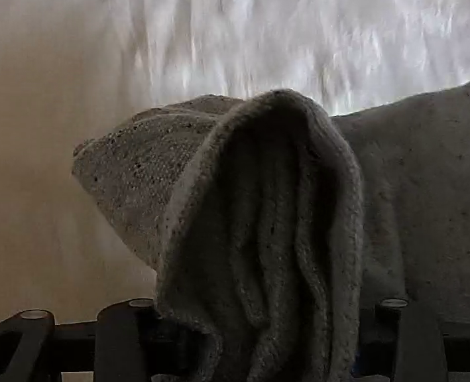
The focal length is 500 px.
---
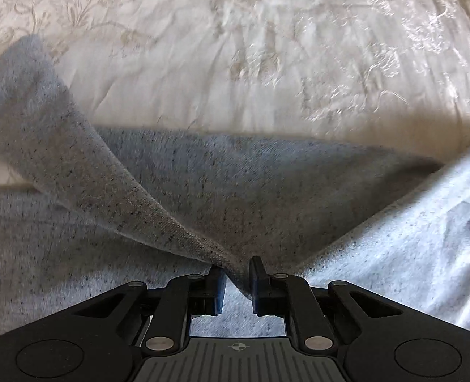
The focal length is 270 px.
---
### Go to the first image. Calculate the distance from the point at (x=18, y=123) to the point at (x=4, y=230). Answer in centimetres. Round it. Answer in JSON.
{"estimate_cm": 5}

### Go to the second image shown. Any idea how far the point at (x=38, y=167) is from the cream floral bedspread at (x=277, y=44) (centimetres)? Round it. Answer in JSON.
{"estimate_cm": 26}

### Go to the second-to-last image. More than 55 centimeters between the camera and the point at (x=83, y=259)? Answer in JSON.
{"estimate": false}

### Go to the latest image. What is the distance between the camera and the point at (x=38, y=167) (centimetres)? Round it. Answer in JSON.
{"estimate_cm": 16}

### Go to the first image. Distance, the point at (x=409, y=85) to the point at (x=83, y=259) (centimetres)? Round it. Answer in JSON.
{"estimate_cm": 30}

